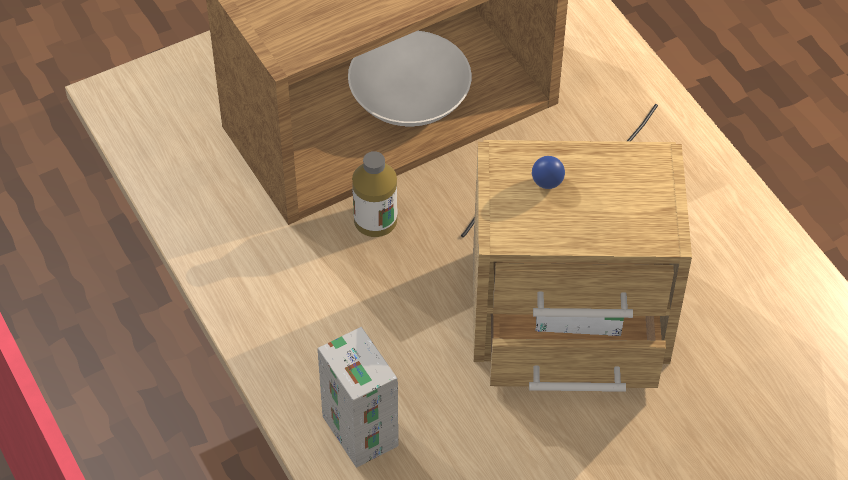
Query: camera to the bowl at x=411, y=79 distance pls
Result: 2.82 metres.
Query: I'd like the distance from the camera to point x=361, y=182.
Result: 2.59 metres.
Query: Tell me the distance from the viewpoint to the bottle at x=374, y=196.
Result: 2.59 metres.
